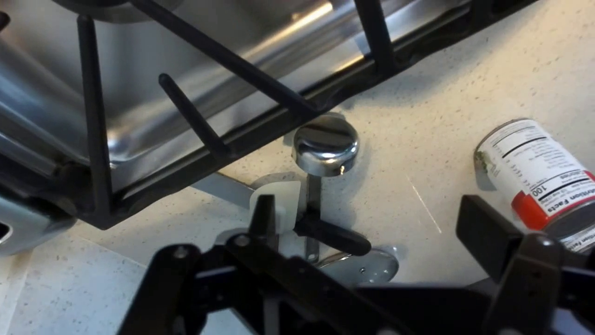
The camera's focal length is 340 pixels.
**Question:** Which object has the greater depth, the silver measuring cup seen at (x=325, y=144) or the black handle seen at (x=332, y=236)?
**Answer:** The black handle.

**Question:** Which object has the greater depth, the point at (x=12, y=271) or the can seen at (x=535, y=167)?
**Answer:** The can seen at (x=535, y=167).

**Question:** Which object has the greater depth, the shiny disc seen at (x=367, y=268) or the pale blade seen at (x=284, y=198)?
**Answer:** The shiny disc.

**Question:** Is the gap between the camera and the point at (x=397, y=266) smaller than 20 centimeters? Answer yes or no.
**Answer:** No.

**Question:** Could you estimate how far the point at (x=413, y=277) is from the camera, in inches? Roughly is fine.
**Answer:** 25 inches.

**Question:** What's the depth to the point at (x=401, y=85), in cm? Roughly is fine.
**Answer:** 30 centimeters.

